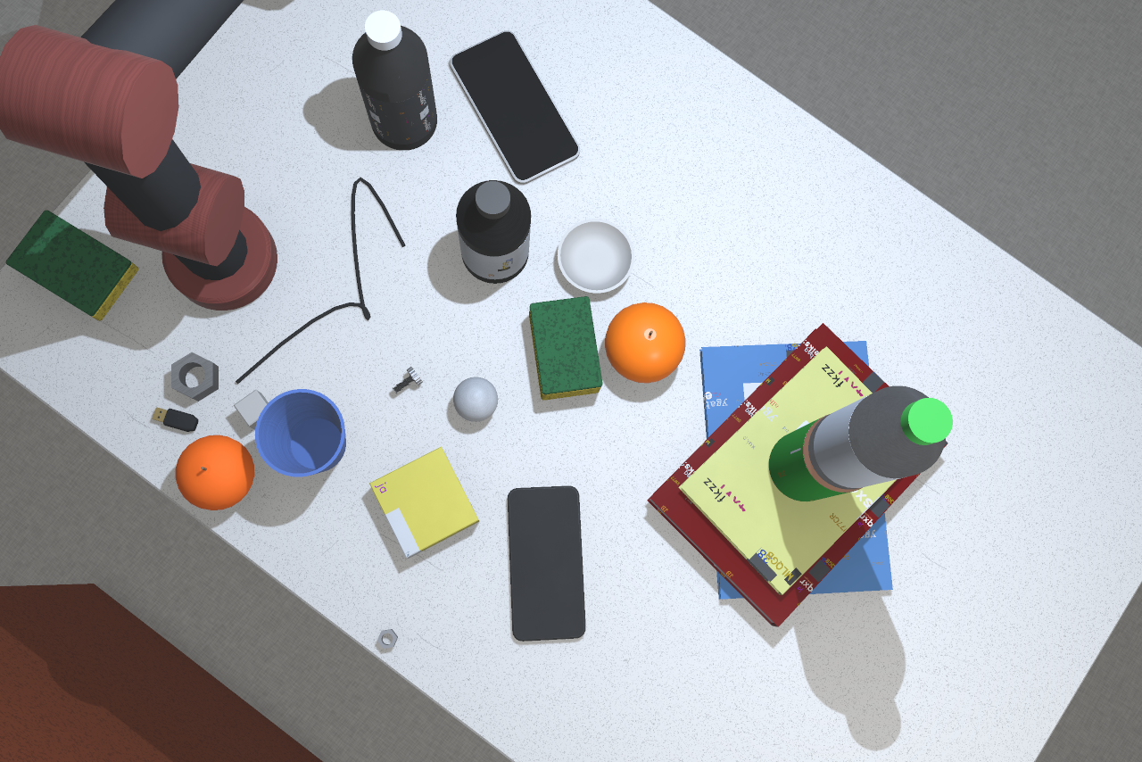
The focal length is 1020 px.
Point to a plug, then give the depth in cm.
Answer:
(176,419), 96.9 cm

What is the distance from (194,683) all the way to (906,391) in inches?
54.98

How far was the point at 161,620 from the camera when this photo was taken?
1823mm

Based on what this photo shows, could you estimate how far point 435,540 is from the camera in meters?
0.946

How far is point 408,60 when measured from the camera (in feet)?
2.963

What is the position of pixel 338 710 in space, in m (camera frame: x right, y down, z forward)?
(-0.411, 0.583, 1.813)

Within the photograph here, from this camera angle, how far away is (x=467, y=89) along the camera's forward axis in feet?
3.445

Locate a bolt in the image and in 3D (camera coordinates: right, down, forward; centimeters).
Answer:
(408,380), at (-15.7, 0.0, 98.7)

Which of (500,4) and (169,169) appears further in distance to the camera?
(500,4)

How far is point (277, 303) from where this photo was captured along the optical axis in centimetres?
100.6

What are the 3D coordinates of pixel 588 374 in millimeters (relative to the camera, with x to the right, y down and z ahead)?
(16, -6, 972)

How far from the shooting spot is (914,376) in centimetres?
103.1

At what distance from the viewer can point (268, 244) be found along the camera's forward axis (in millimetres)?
982

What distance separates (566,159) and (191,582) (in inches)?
47.17

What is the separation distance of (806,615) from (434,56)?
0.676 m

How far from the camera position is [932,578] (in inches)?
39.18

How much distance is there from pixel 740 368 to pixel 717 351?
0.028 metres

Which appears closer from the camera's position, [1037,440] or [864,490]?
[864,490]

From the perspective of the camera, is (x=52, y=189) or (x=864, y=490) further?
(x=52, y=189)
